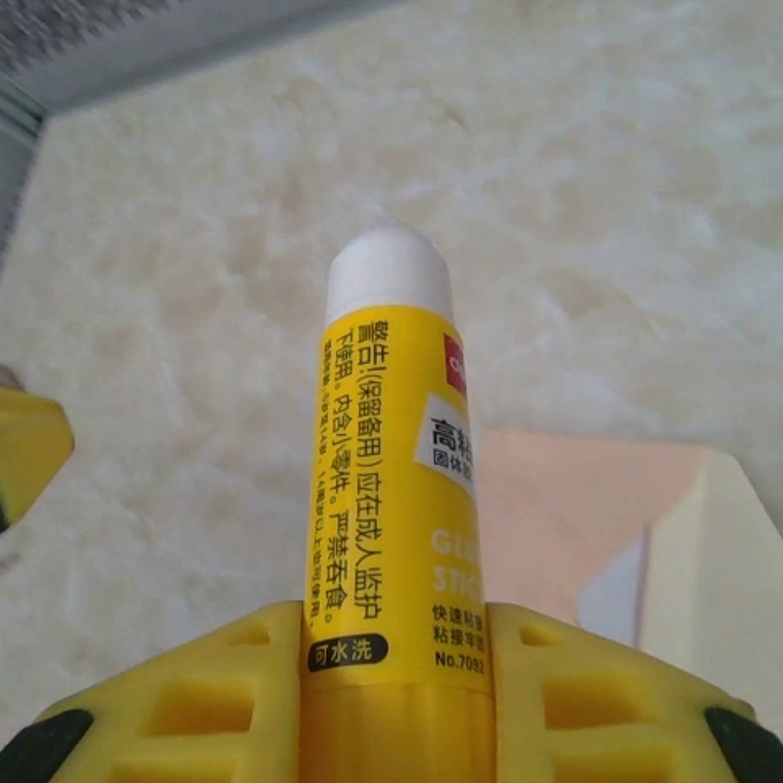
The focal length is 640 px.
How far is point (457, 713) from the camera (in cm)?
6.3
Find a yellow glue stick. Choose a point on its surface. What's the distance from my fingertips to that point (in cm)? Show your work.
Where the fingertips would meet: pixel (379, 640), depth ≈ 9.3 cm
Yellow glue stick: pixel (395, 653), depth ≈ 7.2 cm
Ahead = object depth − fingertip depth = 7.2 − 9.3 = -2.1 cm
Right of the fingertips ≈ 0.2 cm
Down from the fingertips ≈ -0.7 cm
Straight-line distance = √(ahead² + right² + down²) = √((-2.1)² + 0.2² + (-0.7)²) = 2.2 cm
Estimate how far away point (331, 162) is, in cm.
47.1
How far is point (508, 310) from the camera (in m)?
0.368
